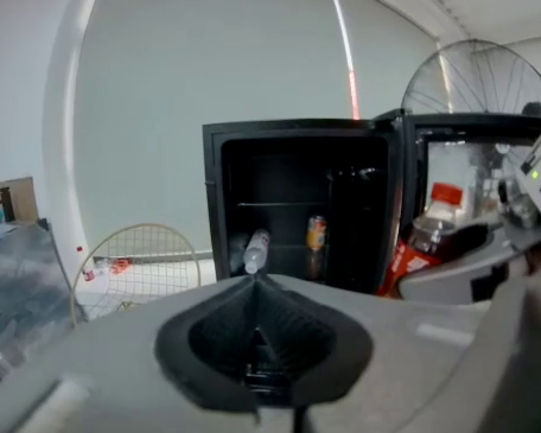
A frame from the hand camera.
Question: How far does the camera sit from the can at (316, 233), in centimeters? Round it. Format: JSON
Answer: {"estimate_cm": 61}

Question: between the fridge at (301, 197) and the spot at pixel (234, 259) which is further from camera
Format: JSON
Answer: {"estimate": "fridge at (301, 197)"}

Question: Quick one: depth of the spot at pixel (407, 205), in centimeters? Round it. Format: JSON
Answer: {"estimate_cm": 27}

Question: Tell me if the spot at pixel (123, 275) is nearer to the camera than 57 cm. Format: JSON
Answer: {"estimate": false}

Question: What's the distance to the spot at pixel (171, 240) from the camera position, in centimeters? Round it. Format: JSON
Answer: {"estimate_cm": 90}

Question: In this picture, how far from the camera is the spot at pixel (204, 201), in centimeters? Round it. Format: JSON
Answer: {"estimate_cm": 89}

